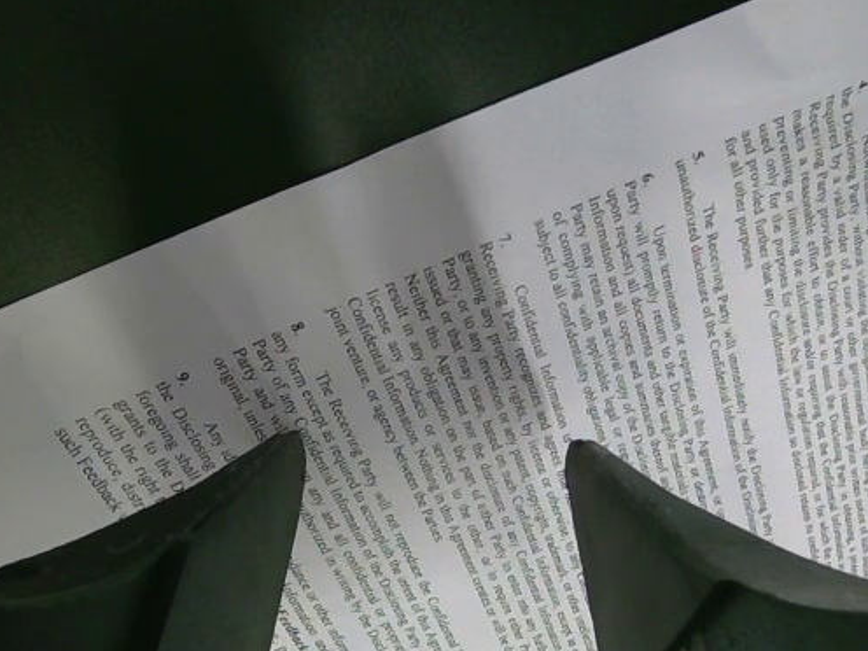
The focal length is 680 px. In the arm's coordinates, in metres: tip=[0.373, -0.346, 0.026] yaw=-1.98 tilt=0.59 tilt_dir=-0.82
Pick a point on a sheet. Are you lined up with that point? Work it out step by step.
Sheet: pixel (706, 256)
Going straight down, the gripper lands at: (424, 440)
Error right in the image ≈ 0.066 m
Error up in the image ≈ 0.041 m
Image right, in the arm's axes = (cos(yaw), sin(yaw)) = (cos(-1.98), sin(-1.98)) = (-0.398, -0.917)
Image up, in the arm's axes = (-sin(yaw), cos(yaw)) = (0.917, -0.398)
Move = error right * image right + error up * image up = 0.066 * (-0.398, -0.917) + 0.041 * (0.917, -0.398) = (0.011, -0.077) m
New position = tip + move = (0.373, -0.346) + (0.011, -0.077) = (0.384, -0.423) m
Distance to move = sqrt(0.011^2 + (-0.077)^2) = 0.078 m
Lined up (within 0.02 m)? 0.078 >= 0.02, so no
